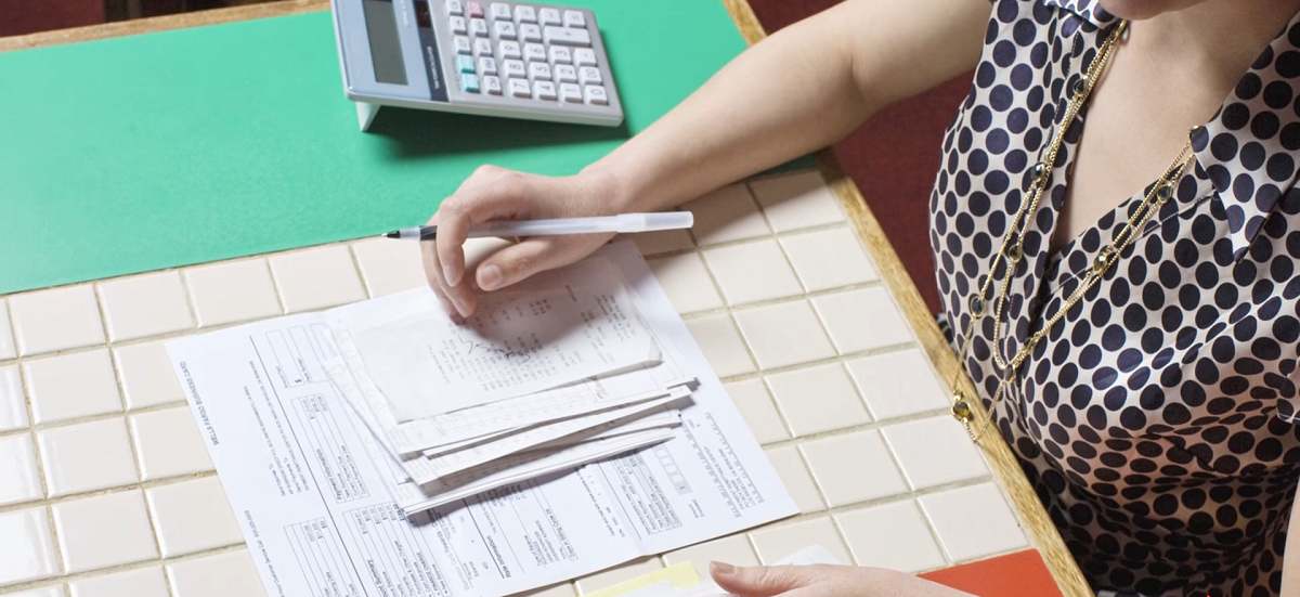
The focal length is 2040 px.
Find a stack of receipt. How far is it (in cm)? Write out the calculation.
Position in the image: (507, 381)
Opposite edges: (343, 394), (694, 378)
Apparent span = sqrt((694 - 343)^2 + (394 - 378)^2) = 351 px
Physical span: about 16.5 cm
Distance = focal length * physical span / apparent span = 2040 * 16.5 / 351 = 95.9 cm
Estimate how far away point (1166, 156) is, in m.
0.984
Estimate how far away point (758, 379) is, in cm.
98.1
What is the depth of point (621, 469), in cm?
93.5
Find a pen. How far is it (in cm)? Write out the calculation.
Position in the image: (561, 225)
Opposite edges: (385, 235), (694, 220)
Apparent span = sqrt((694 - 385)^2 + (235 - 220)^2) = 309 px
Physical span: about 15.3 cm
Distance = focal length * physical span / apparent span = 2040 * 15.3 / 309 = 101.0 cm
